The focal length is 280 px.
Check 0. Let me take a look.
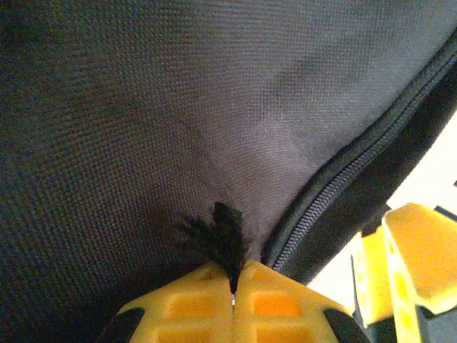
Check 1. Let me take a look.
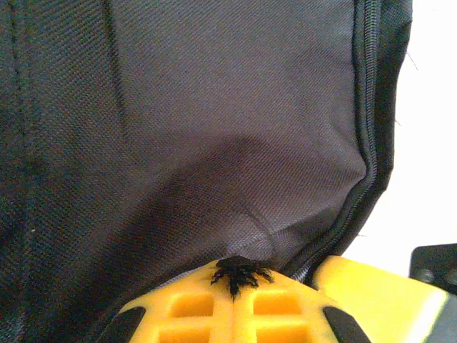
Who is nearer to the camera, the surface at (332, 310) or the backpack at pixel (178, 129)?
the surface at (332, 310)
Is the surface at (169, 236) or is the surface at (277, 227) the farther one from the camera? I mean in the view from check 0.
the surface at (277, 227)
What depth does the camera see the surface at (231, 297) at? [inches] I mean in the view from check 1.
2.7 inches
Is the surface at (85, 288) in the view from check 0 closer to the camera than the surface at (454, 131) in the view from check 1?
yes
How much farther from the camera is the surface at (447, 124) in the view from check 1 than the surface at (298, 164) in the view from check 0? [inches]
15.9 inches
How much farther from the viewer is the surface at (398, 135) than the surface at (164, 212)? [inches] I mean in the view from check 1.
14.9 inches
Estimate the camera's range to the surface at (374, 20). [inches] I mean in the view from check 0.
3.6 inches
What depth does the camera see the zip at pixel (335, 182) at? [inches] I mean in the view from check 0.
4.5 inches
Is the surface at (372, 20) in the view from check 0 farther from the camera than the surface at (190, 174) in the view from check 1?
no
